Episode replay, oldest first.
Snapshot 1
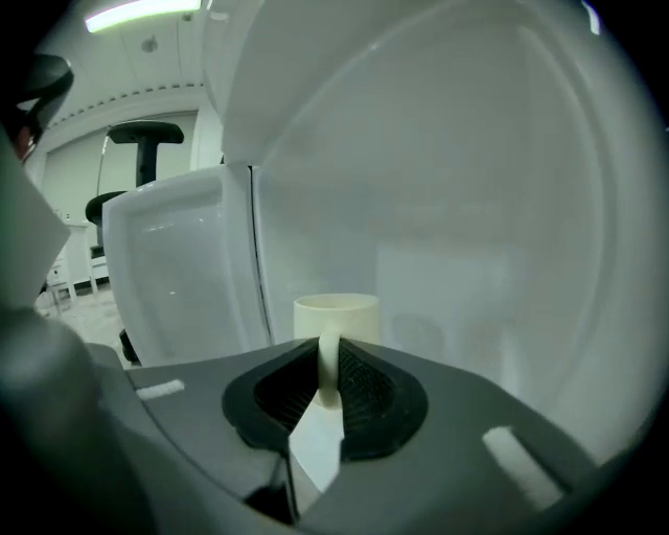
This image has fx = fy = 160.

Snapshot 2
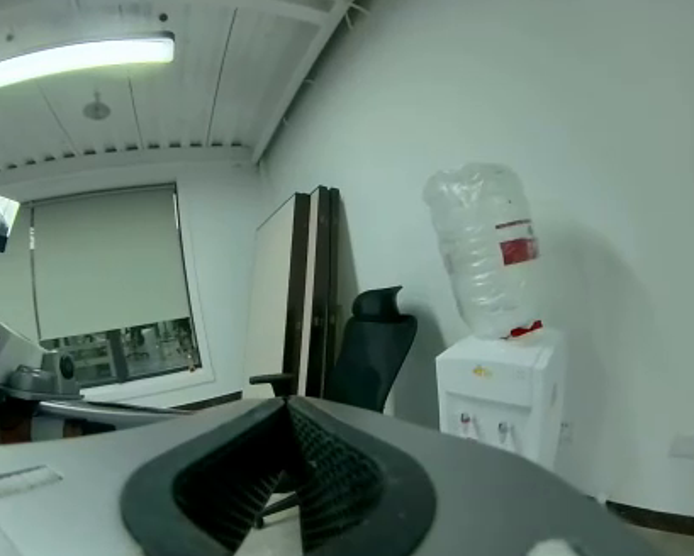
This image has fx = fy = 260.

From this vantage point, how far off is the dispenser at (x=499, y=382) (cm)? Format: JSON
{"estimate_cm": 56.1}
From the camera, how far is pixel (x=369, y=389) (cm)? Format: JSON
{"estimate_cm": 106.0}
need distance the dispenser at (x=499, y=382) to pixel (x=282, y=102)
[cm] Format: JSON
{"estimate_cm": 234.5}
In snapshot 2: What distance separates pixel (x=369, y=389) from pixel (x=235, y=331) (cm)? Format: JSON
{"estimate_cm": 172.9}
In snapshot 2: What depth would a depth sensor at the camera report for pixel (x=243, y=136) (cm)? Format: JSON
{"estimate_cm": 242.9}
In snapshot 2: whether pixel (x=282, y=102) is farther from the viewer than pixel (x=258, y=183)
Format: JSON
{"estimate": false}
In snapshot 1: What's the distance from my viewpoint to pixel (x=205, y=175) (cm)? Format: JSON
{"estimate_cm": 17.3}
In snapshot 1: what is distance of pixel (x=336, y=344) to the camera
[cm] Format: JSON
{"estimate_cm": 9.9}
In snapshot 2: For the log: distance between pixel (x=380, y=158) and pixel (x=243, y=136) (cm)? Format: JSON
{"estimate_cm": 190.5}
